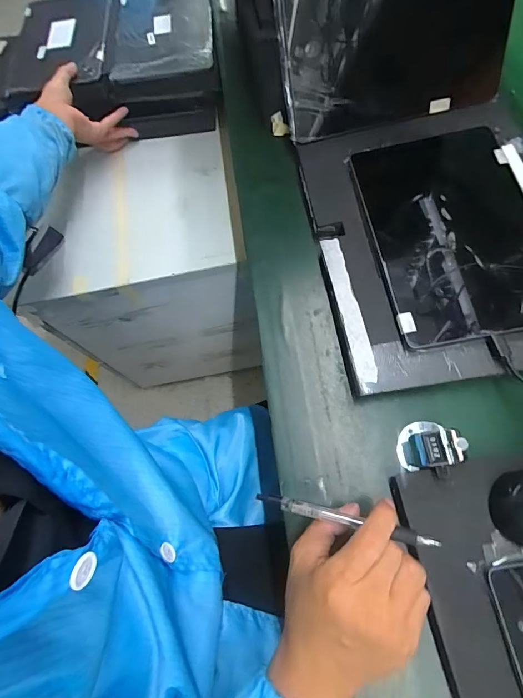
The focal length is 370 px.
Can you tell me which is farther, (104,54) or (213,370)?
(213,370)

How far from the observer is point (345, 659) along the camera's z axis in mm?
257

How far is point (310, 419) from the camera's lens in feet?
1.265

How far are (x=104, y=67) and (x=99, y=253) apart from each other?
0.274 m

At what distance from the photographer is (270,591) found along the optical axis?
49.4 centimetres

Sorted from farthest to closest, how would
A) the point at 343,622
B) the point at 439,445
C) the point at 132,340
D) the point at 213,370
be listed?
the point at 213,370 > the point at 132,340 > the point at 439,445 > the point at 343,622

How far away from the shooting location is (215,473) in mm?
538

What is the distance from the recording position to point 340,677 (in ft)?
0.864

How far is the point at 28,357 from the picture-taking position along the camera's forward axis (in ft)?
1.110

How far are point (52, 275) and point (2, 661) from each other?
50.3 cm

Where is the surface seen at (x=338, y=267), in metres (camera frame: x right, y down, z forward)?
(0.086, -0.091, 0.413)

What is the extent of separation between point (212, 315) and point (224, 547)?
42.0 centimetres

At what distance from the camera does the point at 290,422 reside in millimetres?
385

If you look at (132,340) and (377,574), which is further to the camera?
(132,340)

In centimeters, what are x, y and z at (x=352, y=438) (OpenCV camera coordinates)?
(9.3, 9.1, 37.8)

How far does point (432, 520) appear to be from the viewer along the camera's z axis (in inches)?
12.93

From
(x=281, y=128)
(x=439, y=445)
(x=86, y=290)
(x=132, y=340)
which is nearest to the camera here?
(x=439, y=445)

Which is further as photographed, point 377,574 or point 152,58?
point 152,58

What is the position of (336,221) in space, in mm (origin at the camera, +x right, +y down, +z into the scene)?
(87, -148, 430)

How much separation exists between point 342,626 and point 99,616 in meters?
0.168

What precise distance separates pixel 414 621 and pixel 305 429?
0.174 metres

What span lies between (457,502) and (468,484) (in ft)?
0.063

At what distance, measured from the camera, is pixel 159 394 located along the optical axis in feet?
3.508
